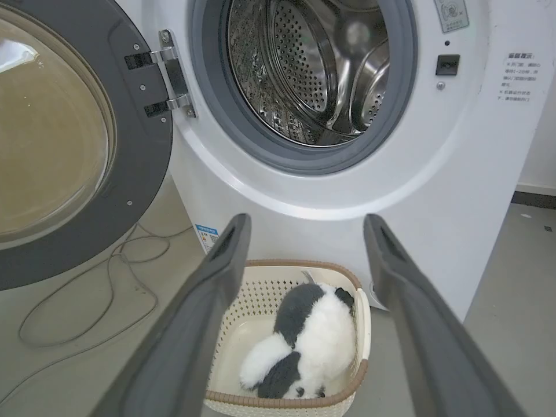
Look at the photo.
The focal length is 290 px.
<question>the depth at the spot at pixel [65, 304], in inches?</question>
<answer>30.5 inches</answer>
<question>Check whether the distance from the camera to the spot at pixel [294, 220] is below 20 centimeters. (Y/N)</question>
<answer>N</answer>
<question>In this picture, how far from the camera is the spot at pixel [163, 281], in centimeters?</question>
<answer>78.1 centimeters</answer>
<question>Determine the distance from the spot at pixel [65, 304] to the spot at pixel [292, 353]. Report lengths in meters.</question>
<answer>0.668 meters</answer>
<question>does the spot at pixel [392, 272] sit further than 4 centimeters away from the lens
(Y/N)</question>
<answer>Y</answer>
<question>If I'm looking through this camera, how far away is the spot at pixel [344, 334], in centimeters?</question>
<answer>44.6 centimeters</answer>
